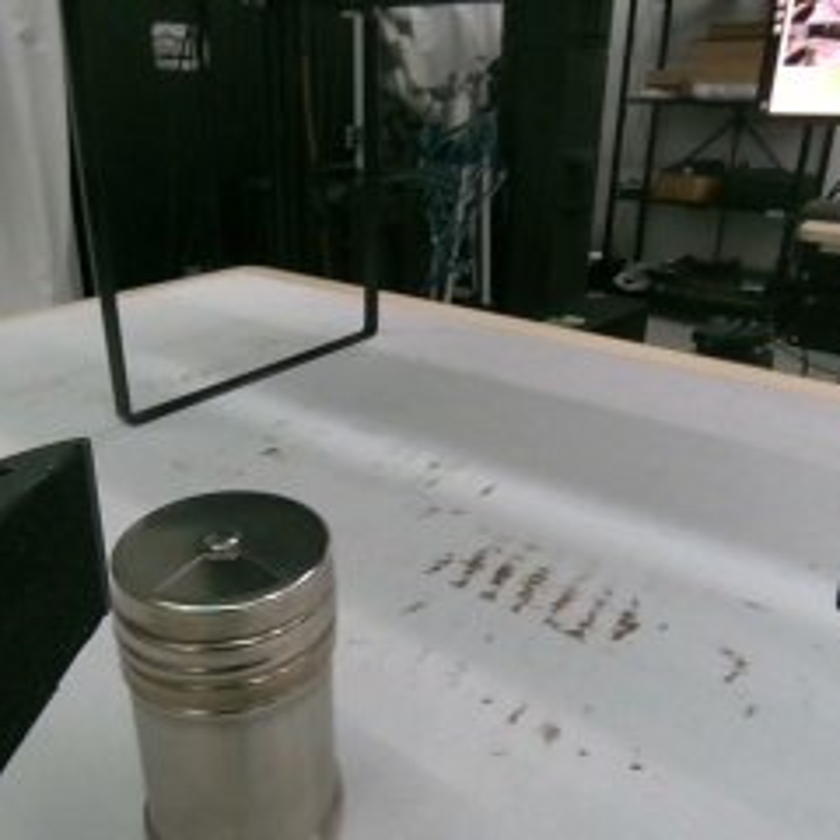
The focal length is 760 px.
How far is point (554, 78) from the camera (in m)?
2.334
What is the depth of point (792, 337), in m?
2.506
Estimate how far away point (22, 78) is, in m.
1.617
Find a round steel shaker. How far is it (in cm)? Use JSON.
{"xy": [225, 568], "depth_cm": 13.7}
